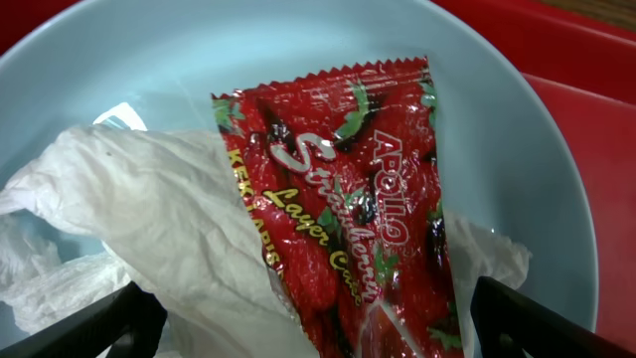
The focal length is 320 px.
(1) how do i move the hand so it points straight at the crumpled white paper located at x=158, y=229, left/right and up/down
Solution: The end effector points straight at the crumpled white paper located at x=158, y=229 after shifting 4.5 centimeters to the left and 1.9 centimeters up.
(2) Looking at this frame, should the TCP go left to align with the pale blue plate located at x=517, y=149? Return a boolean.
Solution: False
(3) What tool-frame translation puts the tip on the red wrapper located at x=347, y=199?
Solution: Getting the fingertips onto the red wrapper located at x=347, y=199 requires moving 1.0 centimeters to the right, 2.4 centimeters up and 1.5 centimeters forward.
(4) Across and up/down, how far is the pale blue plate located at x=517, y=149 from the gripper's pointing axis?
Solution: In the end effector's frame, pointing the fingers straight at the pale blue plate located at x=517, y=149 calls for a shift of 6.8 centimeters to the right and 3.4 centimeters up.
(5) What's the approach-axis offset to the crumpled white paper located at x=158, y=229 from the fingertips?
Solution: In the gripper's forward direction, the gap from the tips to the crumpled white paper located at x=158, y=229 measures 0.5 centimeters.
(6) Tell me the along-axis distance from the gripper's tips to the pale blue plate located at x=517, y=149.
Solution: In the gripper's forward direction, the gap from the tips to the pale blue plate located at x=517, y=149 measures 3.1 centimeters.
